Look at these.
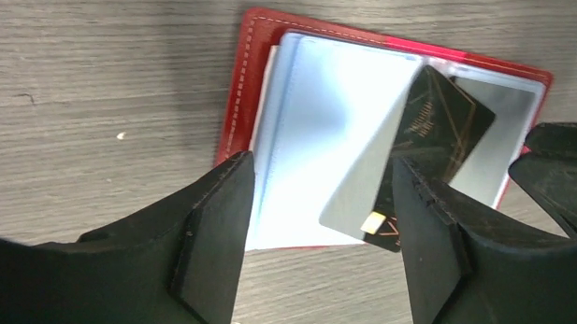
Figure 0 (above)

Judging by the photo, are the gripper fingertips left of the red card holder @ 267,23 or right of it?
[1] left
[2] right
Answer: 2
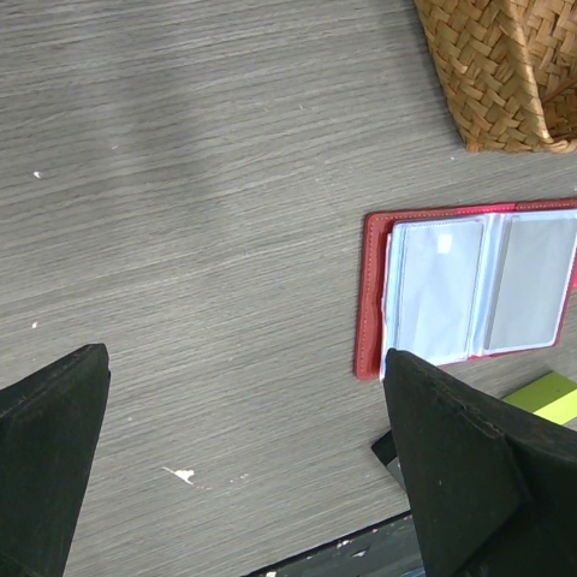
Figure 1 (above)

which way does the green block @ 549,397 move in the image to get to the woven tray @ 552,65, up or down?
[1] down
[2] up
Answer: 2
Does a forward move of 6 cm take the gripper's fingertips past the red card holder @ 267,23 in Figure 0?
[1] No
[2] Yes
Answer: 2
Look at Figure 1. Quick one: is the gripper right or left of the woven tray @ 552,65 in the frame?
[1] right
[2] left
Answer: 2
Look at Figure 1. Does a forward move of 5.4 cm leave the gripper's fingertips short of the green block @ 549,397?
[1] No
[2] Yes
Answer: 2
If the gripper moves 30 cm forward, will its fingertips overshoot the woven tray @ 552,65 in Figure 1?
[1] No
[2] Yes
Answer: 2
